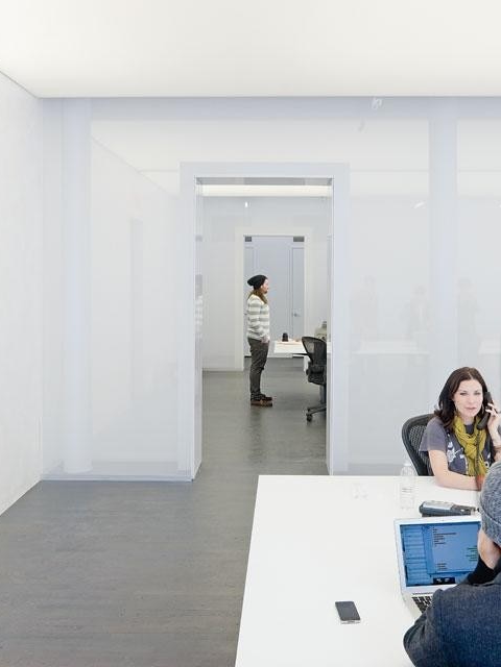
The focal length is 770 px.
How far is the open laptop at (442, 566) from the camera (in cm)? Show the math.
Opposite edges: (419, 517), (419, 613)
True size ~ 28.1 cm
Size in the image = 613 - 517 = 96 px
Distance from the camera = focal length * true size / size in the image = 770 * 28.1 / 96 = 225.4 cm
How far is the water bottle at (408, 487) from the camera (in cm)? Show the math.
Opposite edges: (407, 460), (407, 509)
True size ~ 20.6 cm
Size in the image = 509 - 460 = 49 px
Distance from the camera = focal length * true size / size in the image = 770 * 20.6 / 49 = 323.7 cm
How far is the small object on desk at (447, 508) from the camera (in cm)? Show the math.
Opposite edges: (418, 509), (476, 508)
True size ~ 22.5 cm
Size in the image = sqrt((476 - 418)**2 + (509 - 508)**2) = 58 px
Distance from the camera = focal length * true size / size in the image = 770 * 22.5 / 58 = 298.7 cm
